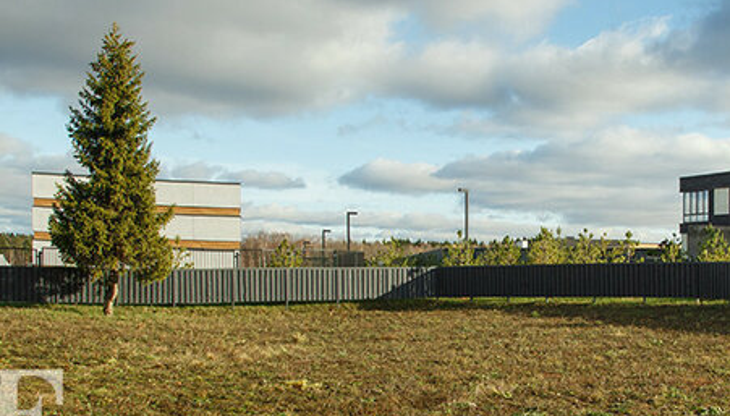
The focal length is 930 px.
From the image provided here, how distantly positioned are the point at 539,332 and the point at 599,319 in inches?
160

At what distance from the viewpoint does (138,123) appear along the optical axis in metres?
28.8

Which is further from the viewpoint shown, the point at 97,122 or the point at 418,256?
the point at 418,256

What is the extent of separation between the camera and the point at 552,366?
13482 millimetres

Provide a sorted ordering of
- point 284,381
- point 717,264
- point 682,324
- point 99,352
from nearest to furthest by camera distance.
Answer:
point 284,381, point 99,352, point 682,324, point 717,264

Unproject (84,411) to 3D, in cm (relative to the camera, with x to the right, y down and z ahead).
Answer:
(-280, 210, 1000)

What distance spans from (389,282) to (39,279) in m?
11.7

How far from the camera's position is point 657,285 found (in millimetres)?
28406

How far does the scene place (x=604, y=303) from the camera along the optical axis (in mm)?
28184

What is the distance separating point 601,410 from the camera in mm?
9405

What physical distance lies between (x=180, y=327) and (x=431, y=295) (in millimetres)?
13897

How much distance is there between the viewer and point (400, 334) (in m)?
20.5

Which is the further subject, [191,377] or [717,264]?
[717,264]

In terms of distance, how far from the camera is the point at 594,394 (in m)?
10.6

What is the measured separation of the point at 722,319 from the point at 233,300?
17631mm

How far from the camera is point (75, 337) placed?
2027 centimetres

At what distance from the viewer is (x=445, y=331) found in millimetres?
21118

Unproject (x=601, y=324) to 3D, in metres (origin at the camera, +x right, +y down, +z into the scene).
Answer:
(5.69, 2.80, 21.88)

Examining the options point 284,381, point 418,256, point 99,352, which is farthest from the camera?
point 418,256

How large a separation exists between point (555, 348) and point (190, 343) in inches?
282

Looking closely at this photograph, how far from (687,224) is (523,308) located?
1355 inches

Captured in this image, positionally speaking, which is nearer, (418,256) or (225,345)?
(225,345)

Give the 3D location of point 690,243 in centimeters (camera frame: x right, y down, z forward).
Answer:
(2074, 217, 5736)
